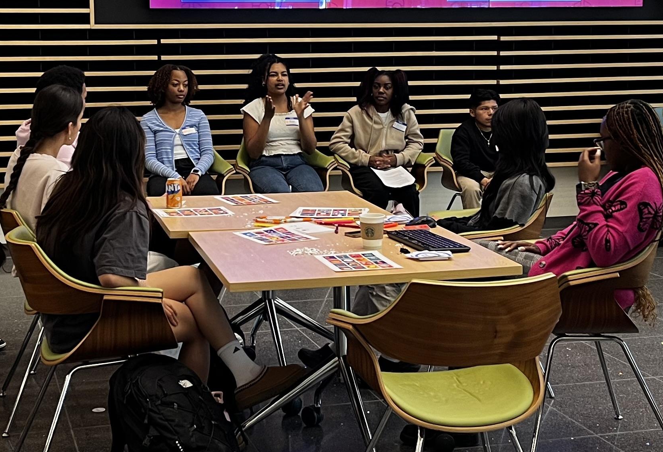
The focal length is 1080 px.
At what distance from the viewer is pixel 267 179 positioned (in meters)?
7.31

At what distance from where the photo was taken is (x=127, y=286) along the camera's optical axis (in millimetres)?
3708

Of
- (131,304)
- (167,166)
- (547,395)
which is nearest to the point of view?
(131,304)

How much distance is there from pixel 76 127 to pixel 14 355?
1.22 m

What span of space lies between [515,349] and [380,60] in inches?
216

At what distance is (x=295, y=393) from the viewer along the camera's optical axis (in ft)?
13.0

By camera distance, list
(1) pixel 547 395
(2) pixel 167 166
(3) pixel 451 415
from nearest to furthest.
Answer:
(3) pixel 451 415 → (1) pixel 547 395 → (2) pixel 167 166

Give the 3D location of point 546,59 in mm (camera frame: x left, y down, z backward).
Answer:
(-1742, -1349, -8727)

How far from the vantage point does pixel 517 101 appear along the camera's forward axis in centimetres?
497

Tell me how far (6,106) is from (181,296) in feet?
13.4

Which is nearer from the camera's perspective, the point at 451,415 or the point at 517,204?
the point at 451,415

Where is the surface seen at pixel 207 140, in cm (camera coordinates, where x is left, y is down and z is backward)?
(85, -59, -736)

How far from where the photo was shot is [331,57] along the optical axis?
26.9 ft

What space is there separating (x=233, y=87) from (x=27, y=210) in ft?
11.8

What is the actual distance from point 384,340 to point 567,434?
142 centimetres

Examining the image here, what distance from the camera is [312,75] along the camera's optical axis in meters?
8.18

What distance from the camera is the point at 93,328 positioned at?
3660 mm

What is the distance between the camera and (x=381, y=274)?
3.52m

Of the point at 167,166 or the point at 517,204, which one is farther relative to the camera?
the point at 167,166

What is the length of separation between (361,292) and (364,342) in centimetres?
128

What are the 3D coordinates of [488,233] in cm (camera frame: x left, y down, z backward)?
(-69, 3, -477)

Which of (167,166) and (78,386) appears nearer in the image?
(78,386)

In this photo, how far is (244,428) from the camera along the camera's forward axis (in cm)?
396
